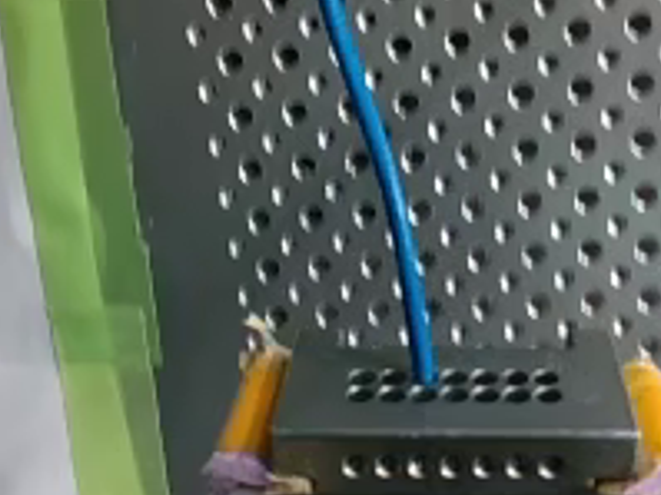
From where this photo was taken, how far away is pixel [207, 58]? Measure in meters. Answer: Its depth is about 0.355 m.
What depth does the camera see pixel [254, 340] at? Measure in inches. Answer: Somewhere near 15.5 in.
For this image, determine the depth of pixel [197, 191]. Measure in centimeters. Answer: It's roughly 37.4 cm from the lens.
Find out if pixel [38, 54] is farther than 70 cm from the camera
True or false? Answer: false
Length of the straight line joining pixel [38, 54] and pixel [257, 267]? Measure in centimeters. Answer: I'd say 10.7 cm.
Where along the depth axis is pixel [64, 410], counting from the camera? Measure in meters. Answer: 0.423 m, roughly.
